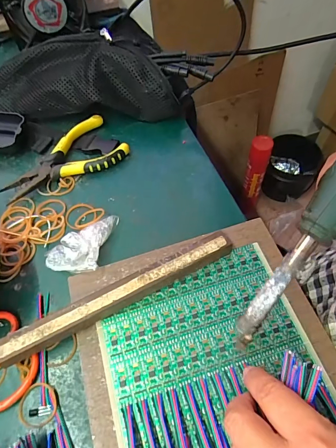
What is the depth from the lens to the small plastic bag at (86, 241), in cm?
31.5
